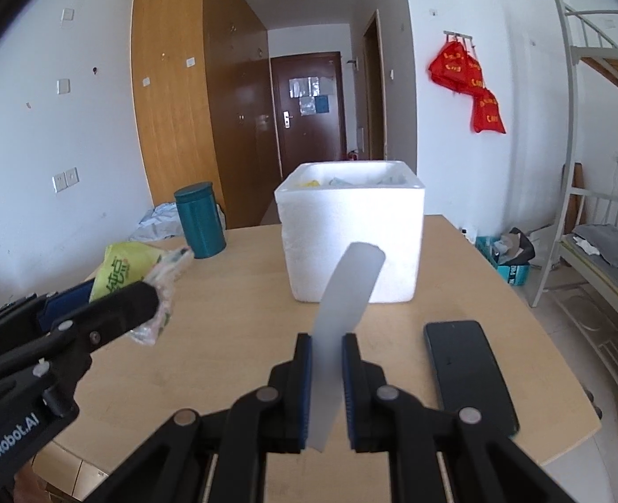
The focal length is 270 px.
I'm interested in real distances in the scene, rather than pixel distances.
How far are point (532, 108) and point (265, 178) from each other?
8.995 feet

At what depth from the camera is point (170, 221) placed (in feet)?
5.004

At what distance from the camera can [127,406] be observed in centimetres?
22.7

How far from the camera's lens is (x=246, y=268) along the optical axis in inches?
18.81

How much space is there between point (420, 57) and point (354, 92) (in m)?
2.454

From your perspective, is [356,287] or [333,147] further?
[333,147]

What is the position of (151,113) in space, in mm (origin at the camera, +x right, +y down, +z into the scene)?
(-1078, -946, 1445)

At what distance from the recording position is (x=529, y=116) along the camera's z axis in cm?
122.1

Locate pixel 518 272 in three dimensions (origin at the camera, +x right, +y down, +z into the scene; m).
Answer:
(1.317, 0.108, 1.339)

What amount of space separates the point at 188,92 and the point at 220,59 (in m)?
0.435

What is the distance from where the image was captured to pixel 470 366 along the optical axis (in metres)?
0.224

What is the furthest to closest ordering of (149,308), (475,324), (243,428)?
(475,324) → (149,308) → (243,428)

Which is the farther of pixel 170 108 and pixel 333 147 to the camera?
pixel 333 147

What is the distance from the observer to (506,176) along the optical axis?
1.455 m

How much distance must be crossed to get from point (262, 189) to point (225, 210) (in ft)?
3.708

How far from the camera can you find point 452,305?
1.082 feet

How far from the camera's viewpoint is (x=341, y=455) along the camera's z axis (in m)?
0.181
